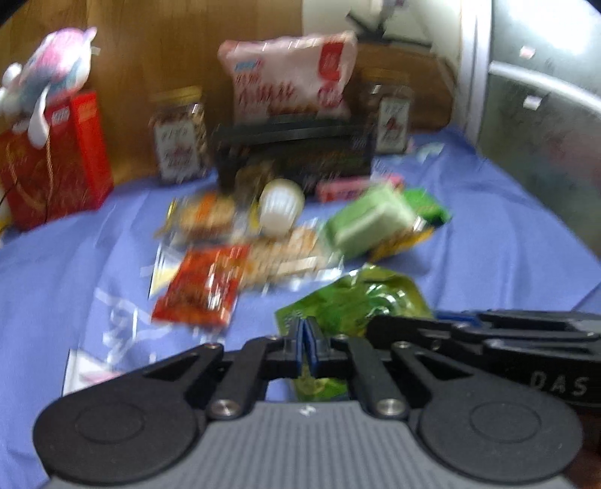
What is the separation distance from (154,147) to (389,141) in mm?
406

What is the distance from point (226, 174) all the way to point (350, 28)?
40.9 cm

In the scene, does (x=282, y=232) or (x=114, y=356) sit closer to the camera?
(x=114, y=356)

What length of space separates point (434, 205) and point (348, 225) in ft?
0.404

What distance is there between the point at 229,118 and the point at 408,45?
416mm

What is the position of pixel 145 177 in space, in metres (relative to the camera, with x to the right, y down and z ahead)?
(-0.301, -0.152, 0.444)

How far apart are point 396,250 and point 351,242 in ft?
0.136

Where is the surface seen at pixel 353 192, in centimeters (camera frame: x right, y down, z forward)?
(5.6, -8.2, 33.4)

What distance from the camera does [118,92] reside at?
350mm

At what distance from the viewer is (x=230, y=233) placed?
0.886 feet

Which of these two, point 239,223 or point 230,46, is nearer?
point 239,223

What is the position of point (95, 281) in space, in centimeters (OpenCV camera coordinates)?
(-20.8, 2.2, 21.7)

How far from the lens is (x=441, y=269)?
9.24 inches

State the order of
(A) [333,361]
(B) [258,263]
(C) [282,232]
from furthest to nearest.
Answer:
(C) [282,232] → (B) [258,263] → (A) [333,361]

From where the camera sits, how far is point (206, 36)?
347 mm

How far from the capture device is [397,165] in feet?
1.419

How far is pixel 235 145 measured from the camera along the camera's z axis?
0.286 meters

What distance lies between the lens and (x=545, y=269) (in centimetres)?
23.5

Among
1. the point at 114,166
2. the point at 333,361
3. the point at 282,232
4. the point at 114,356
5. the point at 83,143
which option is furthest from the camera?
the point at 114,166

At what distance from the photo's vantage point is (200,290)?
0.682ft

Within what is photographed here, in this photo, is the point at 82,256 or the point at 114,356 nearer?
the point at 114,356

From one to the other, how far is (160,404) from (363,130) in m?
0.344

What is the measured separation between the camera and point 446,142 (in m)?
0.520
